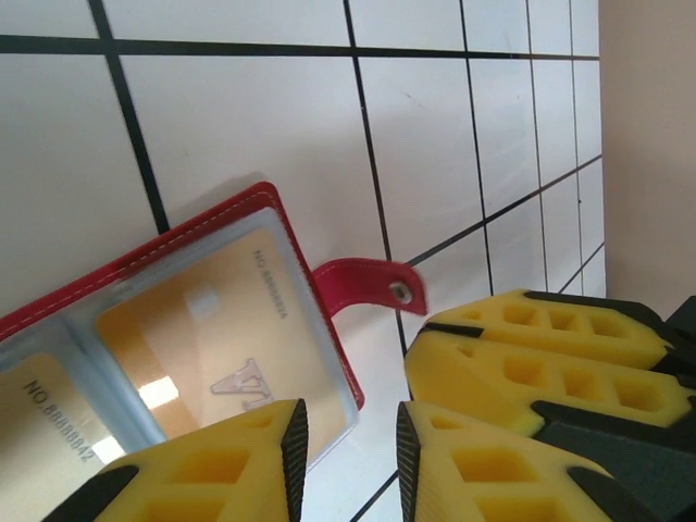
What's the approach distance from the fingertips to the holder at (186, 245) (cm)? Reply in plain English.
About 4.6 centimeters, forward only.

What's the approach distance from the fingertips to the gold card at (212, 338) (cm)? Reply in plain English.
About 3.4 centimeters, forward only.

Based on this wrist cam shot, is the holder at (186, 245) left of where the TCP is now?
Yes.

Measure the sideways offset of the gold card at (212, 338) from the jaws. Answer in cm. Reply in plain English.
My estimate is 4.1 centimeters left.

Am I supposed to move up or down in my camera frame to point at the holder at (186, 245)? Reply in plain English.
Should be up.

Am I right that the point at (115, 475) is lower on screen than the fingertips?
Yes.

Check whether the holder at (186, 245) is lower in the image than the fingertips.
No.

